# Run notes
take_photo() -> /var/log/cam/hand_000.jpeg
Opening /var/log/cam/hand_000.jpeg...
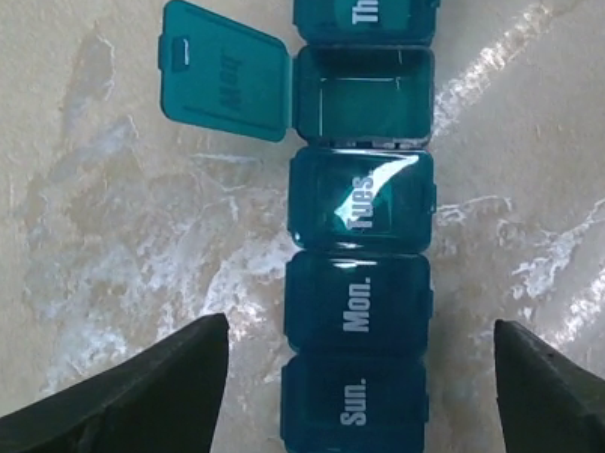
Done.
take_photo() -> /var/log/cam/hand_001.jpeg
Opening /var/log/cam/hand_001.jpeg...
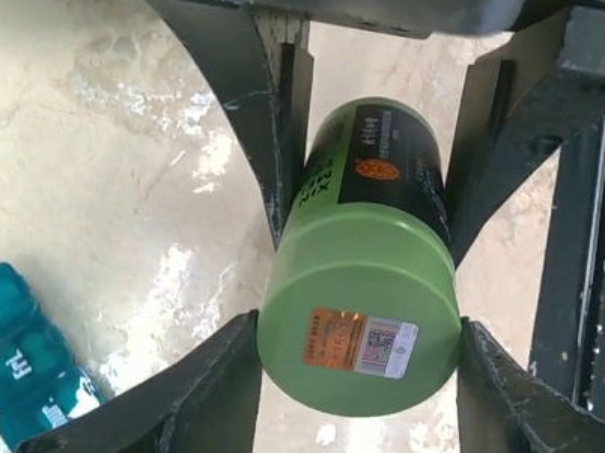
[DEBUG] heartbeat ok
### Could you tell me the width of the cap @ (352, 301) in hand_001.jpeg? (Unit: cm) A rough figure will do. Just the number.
5

